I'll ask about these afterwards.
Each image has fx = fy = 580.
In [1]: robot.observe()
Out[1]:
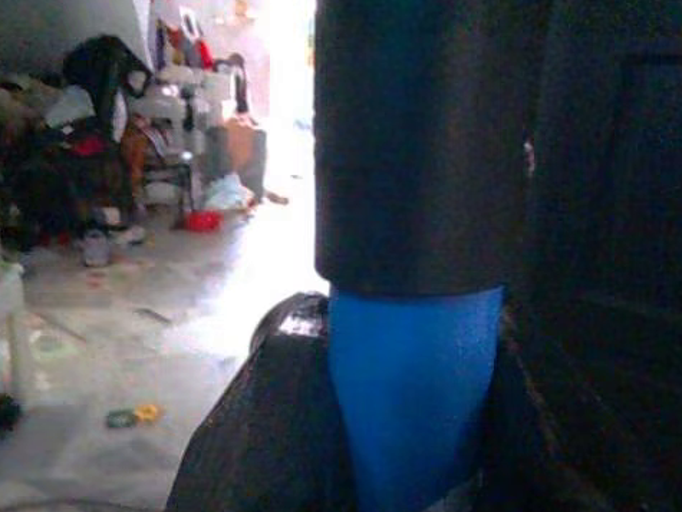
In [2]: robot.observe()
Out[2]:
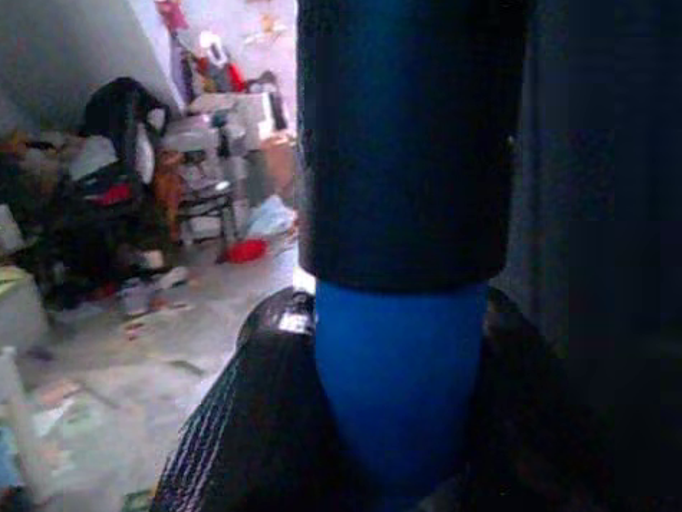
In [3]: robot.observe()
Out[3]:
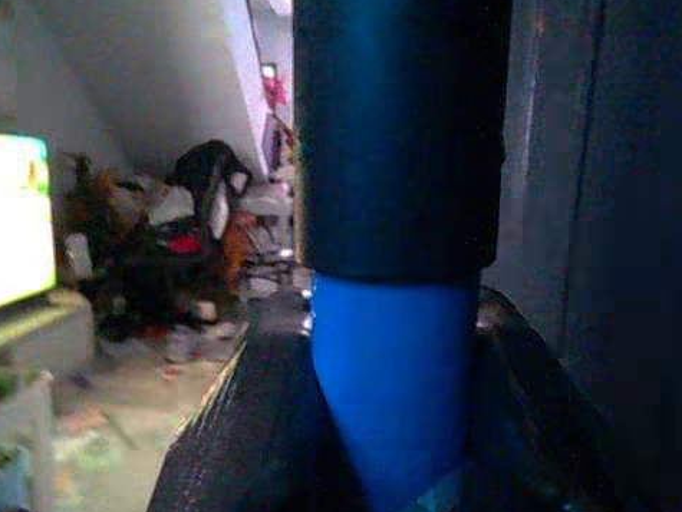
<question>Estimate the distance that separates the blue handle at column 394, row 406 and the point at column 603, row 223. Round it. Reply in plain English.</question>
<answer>The vector from the blue handle at column 394, row 406 to the point at column 603, row 223 has a length of 62 centimeters.</answer>
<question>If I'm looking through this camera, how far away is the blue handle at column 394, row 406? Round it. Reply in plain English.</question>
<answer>By my estimate, the blue handle at column 394, row 406 is 7 centimeters from the camera.</answer>
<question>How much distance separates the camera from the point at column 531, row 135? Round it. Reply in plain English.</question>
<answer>Relative to the camera, the point at column 531, row 135 sits at a depth of 65 centimeters.</answer>
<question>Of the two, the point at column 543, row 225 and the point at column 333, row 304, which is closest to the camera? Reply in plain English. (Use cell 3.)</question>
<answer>Measured from the camera, the closer of the point at column 543, row 225 and the point at column 333, row 304 is the point at column 333, row 304.</answer>
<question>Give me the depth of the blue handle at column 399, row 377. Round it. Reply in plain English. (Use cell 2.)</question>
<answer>By my estimate, the blue handle at column 399, row 377 is 6 centimeters from the camera.</answer>
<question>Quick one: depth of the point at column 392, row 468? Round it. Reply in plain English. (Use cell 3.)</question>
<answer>The estimated depth of the point at column 392, row 468 from the camera is 7 centimeters.</answer>
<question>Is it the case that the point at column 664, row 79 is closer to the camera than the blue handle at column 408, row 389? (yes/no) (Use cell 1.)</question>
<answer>No.</answer>
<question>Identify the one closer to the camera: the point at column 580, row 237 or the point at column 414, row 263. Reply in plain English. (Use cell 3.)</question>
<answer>Of the point at column 580, row 237 and the point at column 414, row 263, the camera is closer to the point at column 414, row 263.</answer>
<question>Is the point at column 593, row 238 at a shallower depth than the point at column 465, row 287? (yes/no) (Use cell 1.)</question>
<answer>No.</answer>
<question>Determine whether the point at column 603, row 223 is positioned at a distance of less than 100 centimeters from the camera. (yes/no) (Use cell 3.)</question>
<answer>Yes.</answer>
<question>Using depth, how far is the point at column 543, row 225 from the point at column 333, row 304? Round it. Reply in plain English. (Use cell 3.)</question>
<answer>The Euclidean distance from the point at column 543, row 225 to the point at column 333, row 304 measures 64 centimeters.</answer>
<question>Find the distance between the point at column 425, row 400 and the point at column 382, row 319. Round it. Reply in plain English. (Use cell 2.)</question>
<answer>The real-world distance between the point at column 425, row 400 and the point at column 382, row 319 is approximately 1 centimeter.</answer>
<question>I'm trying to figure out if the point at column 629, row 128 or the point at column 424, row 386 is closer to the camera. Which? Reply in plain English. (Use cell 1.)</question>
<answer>Of the point at column 629, row 128 and the point at column 424, row 386, nearest the camera position is the point at column 424, row 386.</answer>
